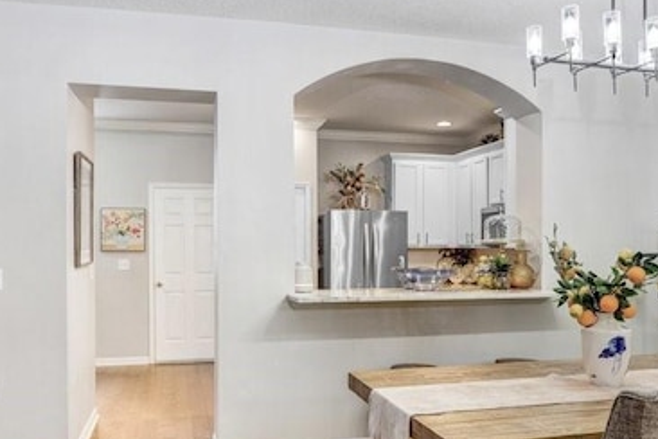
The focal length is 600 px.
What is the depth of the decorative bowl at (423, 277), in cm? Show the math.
Edges: (397, 279), (449, 279)
Physical size: about 34.3 cm
Size in the image = 449 - 397 = 52 px
Distance from the camera = focal length * physical size / size in the image = 600 * 34.3 / 52 = 395.8 cm
